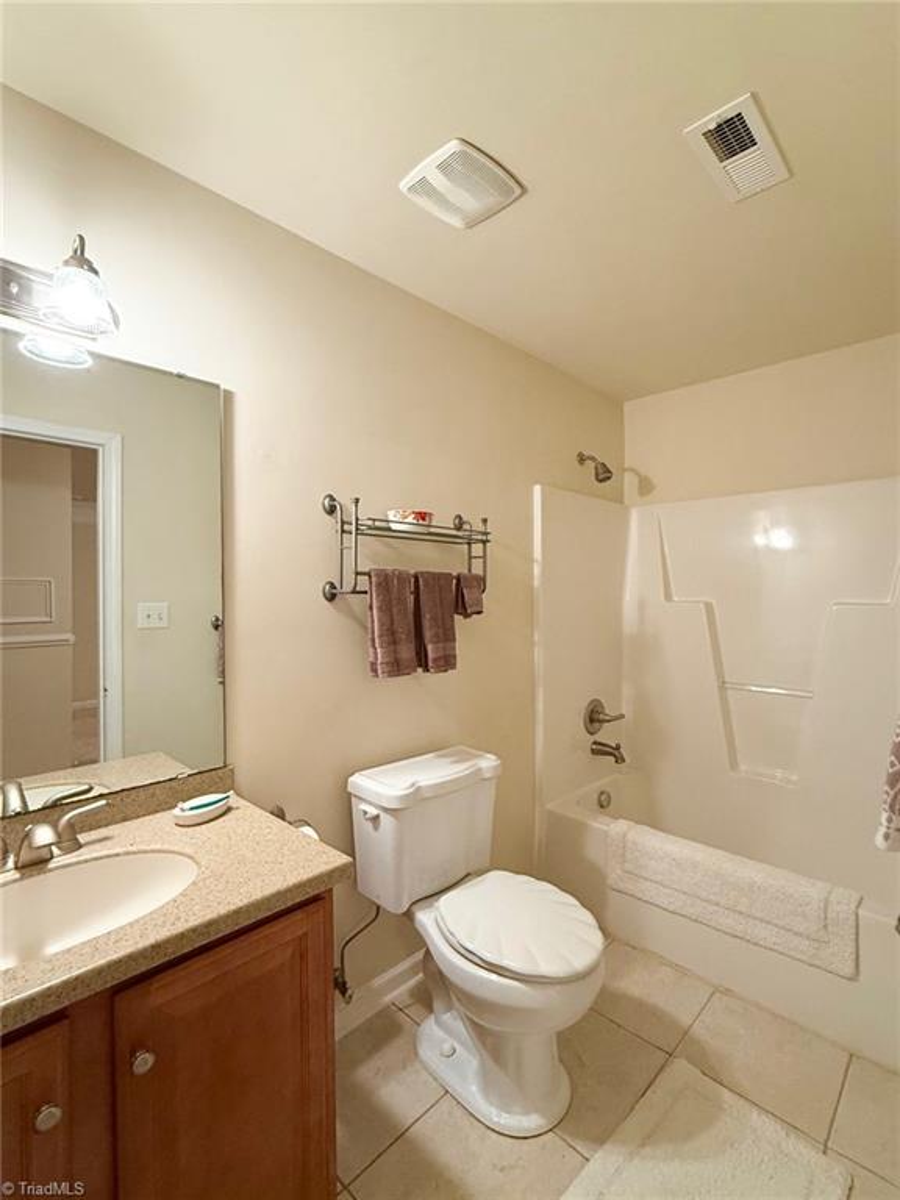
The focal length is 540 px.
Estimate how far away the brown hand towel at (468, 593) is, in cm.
194.2
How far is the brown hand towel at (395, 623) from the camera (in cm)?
168.8
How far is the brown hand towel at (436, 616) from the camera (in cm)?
180.0
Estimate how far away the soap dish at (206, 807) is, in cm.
126.1
